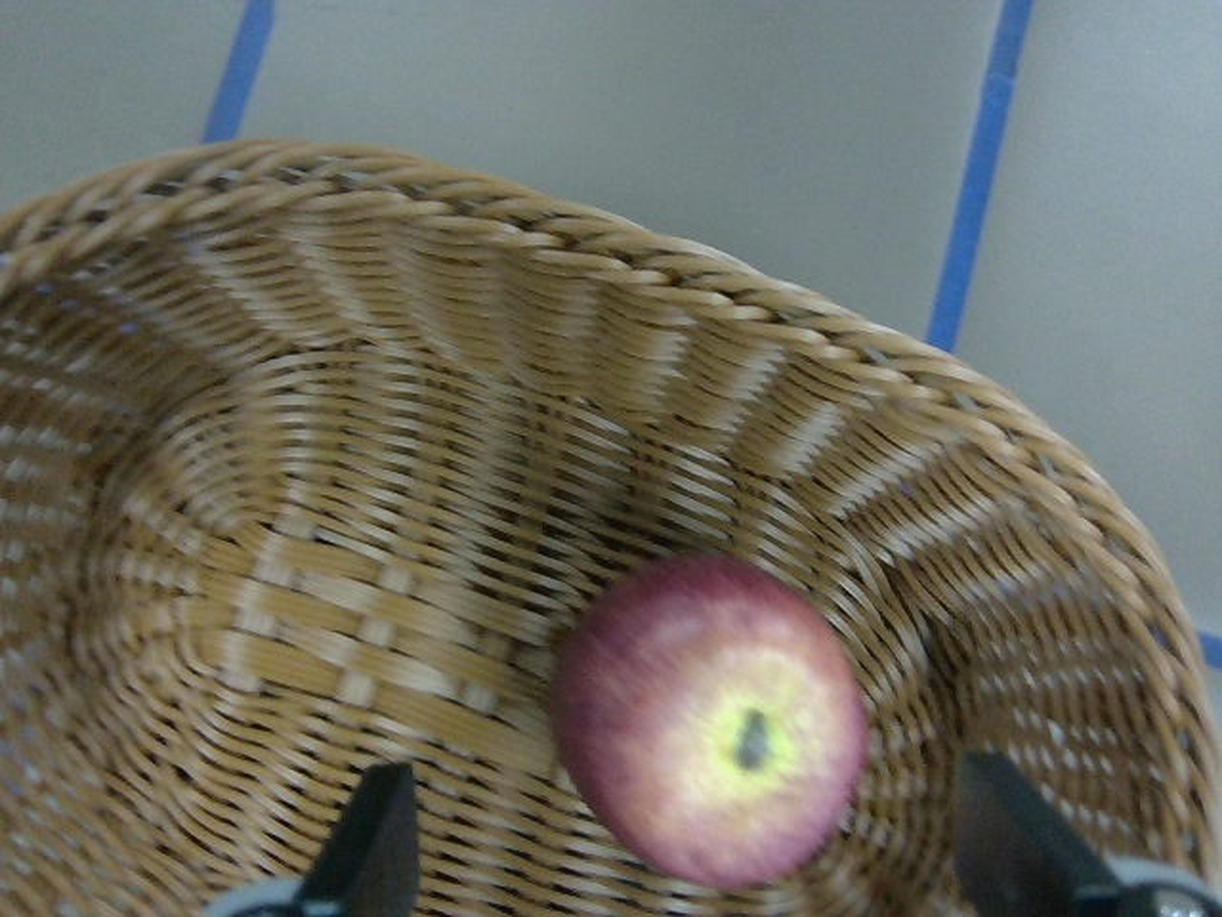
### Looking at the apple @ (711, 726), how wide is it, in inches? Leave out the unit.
3.1

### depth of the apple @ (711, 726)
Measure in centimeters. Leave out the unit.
20.6

